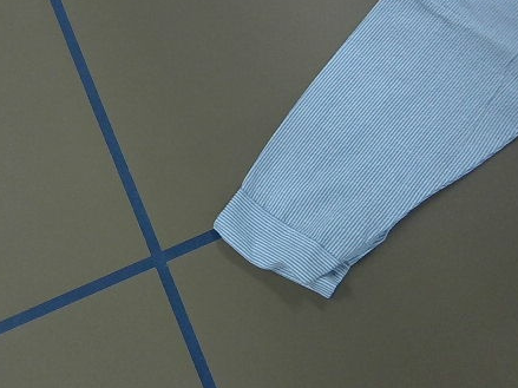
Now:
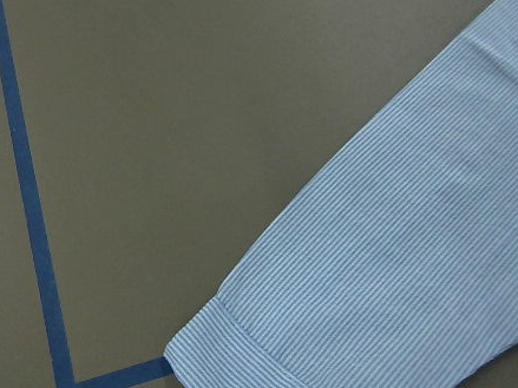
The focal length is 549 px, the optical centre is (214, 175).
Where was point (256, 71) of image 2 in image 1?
[250, 30]
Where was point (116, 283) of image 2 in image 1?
[176, 188]
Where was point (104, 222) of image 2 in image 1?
[162, 150]
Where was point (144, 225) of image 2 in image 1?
[188, 149]
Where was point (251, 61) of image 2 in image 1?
[246, 23]
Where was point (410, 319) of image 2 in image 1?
[365, 187]
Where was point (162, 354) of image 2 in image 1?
[212, 227]
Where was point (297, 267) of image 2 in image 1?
[291, 163]
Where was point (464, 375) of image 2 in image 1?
[400, 217]
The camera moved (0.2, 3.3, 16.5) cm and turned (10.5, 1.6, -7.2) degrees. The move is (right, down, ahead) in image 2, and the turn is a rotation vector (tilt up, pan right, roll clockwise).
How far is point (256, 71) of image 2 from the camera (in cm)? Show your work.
Match in image 1: (250, 30)
Lens distortion: small
Without the rotation = (250, 30) rotated by (-10.5, -1.6, 7.2) degrees = (245, 138)
Disparity in y = 138 − 71 = 67 px
Pixels from centre = 138 − 175 = -37 px
Depth = (focal length × move down − pixels from centre × move ahead) ÷ disparity = (549 × 3.3 − (-37) × 16.5) ÷ 67 = (1811.7 − (-610.5)) ÷ 67 = 2422.2 ÷ 67 = 36.2 cm
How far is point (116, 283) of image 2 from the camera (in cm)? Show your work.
Match in image 1: (176, 188)
Lens distortion: small
Without the rotation = (176, 188) rotated by (-10.5, -1.6, 7.2) degrees = (152, 284)
Disparity in x = 152 − 116 = 36 px
Pixels from centre = 152 − 214 = -62 px
Depth = (focal length × move right − pixels from centre × move ahead) ÷ disparity = (549 × 0.2 − (-62) × 16.5) ÷ 36 = (109.8 − (-1023)) ÷ 36 = 1132.8 ÷ 36 = 31.5 cm
